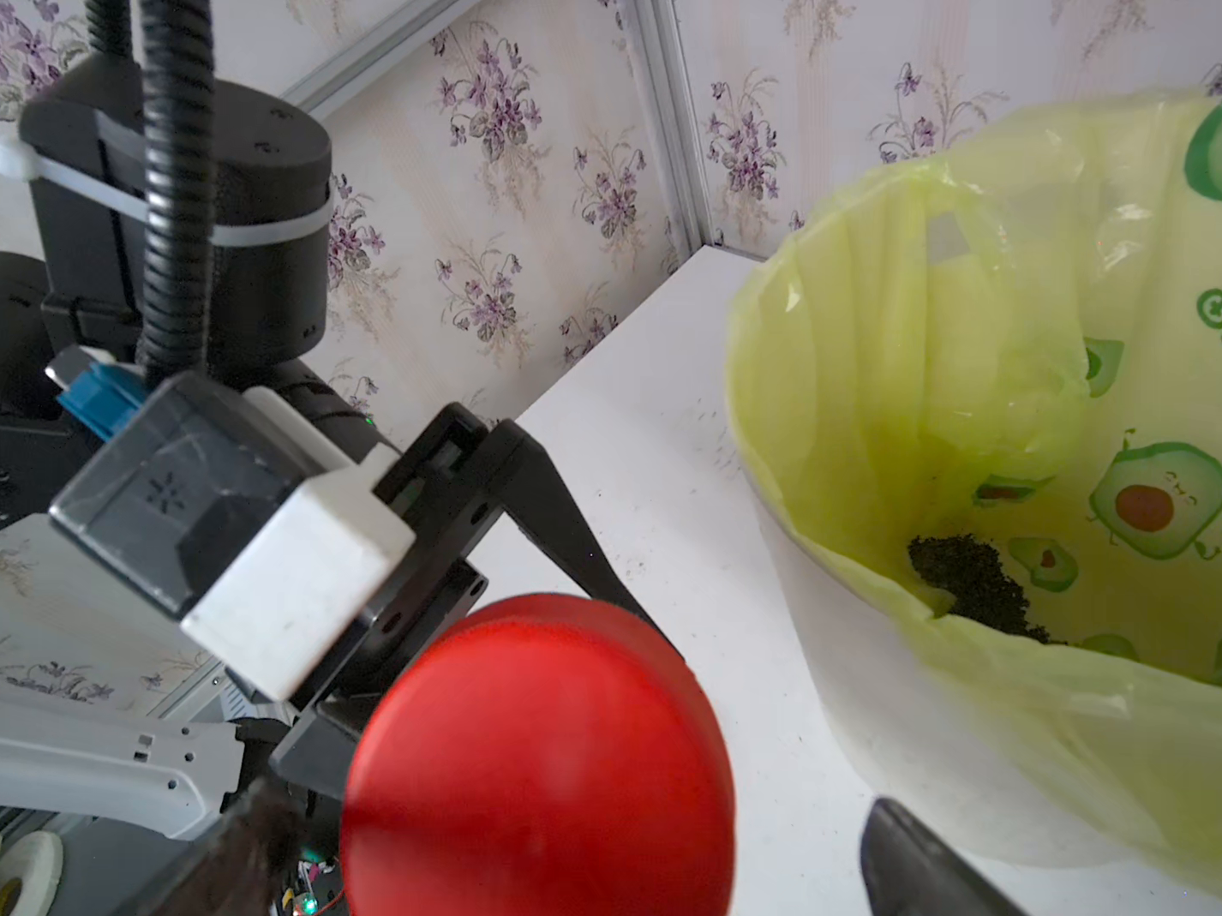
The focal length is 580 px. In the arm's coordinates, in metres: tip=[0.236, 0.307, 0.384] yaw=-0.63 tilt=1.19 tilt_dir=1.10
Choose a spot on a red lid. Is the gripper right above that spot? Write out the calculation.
Red lid: at (537, 824)
Where the gripper would land: (567, 831)
Error right in the picture ≈ -0.004 m
Error up in the picture ≈ 0.001 m
Picture right, in the arm's axes = (cos(yaw), sin(yaw)) = (cos(-0.63), sin(-0.63)) = (0.808, -0.589)
Picture up, in the arm's axes = (-sin(yaw), cos(yaw)) = (0.589, 0.808)
Move = error right · picture right + error up · picture up = -0.004 · (0.808, -0.589) + 0.001 · (0.589, 0.808) = (-0.003, 0.003) m
Goal = tip + move = (0.236, 0.307) + (-0.003, 0.003) = (0.233, 0.310) m
Length of the move = √((-0.003)² + 0.003²) = 0.004 m
Lined up (within 0.02 m)? 0.004 < 0.02, so yes
